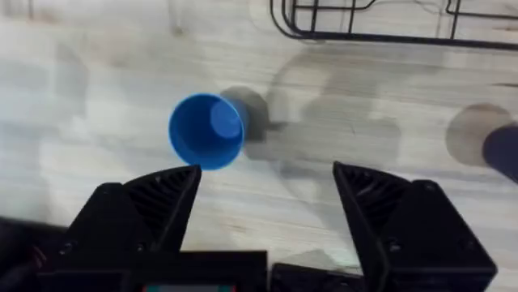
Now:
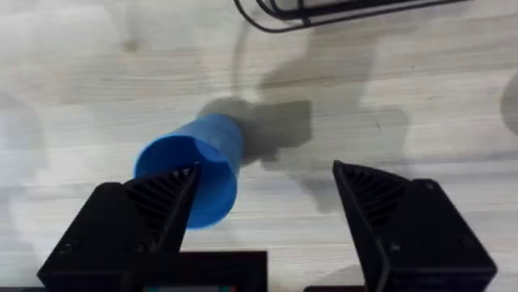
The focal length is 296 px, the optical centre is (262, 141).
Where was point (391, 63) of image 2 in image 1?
[370, 86]
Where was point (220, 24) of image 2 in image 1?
[250, 31]
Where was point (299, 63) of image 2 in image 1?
[303, 72]
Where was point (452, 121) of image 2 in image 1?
[410, 139]
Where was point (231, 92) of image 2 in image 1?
[247, 84]
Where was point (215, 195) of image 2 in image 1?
[221, 154]
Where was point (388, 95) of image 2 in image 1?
[365, 109]
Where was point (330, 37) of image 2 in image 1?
[329, 57]
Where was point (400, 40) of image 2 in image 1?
[379, 70]
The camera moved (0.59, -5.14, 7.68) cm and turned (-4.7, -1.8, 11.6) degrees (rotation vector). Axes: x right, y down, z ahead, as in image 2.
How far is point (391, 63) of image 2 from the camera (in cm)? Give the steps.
Same point in image 1: (370, 86)
Lens distortion: small
With the camera's turn undone = (370, 86) rotated by (4.7, 1.8, -11.6) degrees = (367, 37)
Shift in y = 37 - 63 = -26 px
Pixels from centre = 37 - 141 = -104 px
Depth = (focal length * move down - pixels from centre * move ahead) / shift = (296 * (-5.14) - (-104) * 7.68) / (-26) = (-1521.44 - (-798.72)) / (-26) = -722.72 / (-26) = 27.8 cm
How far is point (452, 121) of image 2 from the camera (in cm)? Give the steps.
Same point in image 1: (410, 139)
Lens distortion: small
With the camera's turn undone = (410, 139) rotated by (4.7, 1.8, -11.6) degrees = (417, 83)
Shift in y = 83 - 121 = -38 px
Pixels from centre = 83 - 141 = -58 px
Depth = (focal length * move down - pixels from centre * move ahead) / shift = (296 * (-5.14) - (-58) * 7.68) / (-38) = (-1521.44 - (-445.44)) / (-38) = -1076 / (-38) = 28.3 cm
